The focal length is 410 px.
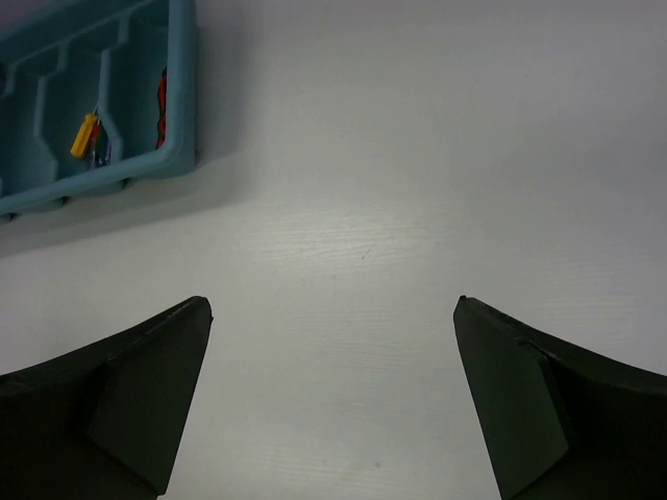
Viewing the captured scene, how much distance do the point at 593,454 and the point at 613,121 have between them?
1.261ft

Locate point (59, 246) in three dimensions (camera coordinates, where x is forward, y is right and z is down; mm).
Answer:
(600, -399, -3)

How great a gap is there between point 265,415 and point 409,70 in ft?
1.31

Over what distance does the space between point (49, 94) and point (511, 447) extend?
0.69 m

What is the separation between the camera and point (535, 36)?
0.40 metres

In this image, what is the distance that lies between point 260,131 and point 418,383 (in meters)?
0.34

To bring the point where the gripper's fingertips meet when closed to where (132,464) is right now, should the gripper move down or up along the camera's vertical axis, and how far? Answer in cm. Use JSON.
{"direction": "down", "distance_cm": 2.9}

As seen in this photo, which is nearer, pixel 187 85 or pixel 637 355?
pixel 637 355

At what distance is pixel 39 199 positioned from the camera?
0.50 metres

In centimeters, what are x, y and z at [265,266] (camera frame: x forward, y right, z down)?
(46.2, -7.2, 2.0)

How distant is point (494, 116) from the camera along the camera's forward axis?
1.307ft

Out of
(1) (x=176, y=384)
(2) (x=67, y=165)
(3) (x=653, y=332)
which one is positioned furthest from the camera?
(2) (x=67, y=165)

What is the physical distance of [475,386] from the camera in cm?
12.7

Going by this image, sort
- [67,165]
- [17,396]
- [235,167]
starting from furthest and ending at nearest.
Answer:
1. [67,165]
2. [235,167]
3. [17,396]

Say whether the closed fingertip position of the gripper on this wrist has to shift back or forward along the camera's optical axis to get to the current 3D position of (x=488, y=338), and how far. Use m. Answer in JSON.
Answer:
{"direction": "back", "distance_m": 0.033}

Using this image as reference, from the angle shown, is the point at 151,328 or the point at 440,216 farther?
the point at 440,216

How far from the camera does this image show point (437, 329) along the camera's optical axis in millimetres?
379

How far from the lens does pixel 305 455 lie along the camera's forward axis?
15.78 inches

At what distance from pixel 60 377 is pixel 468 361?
11.2 centimetres

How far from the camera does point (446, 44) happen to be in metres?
0.43

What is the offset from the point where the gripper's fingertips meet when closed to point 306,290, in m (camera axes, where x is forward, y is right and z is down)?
(0.287, -0.024, 0.023)

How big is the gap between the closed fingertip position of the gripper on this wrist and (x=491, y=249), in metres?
0.27

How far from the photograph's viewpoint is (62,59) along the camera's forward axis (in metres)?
0.60

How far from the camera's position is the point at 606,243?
0.34m

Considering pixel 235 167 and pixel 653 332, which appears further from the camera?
pixel 235 167

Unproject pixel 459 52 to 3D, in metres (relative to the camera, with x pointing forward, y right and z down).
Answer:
(0.425, 0.135, -0.204)

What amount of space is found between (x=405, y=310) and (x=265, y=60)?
0.36 m
